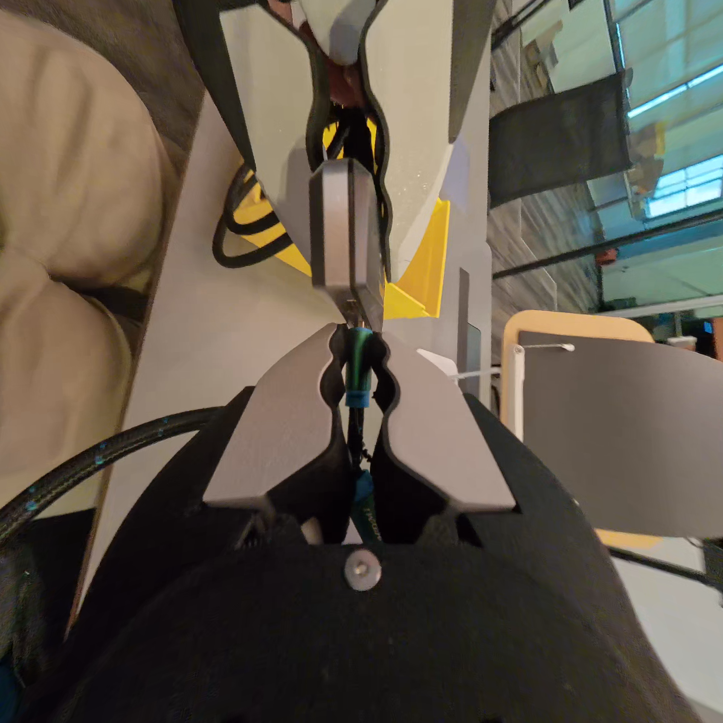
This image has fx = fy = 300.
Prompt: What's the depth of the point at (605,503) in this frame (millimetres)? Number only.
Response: 437

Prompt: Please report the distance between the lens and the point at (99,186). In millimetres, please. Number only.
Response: 283

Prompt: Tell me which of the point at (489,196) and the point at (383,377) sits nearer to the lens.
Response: point at (383,377)

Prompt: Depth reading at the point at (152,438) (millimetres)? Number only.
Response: 108

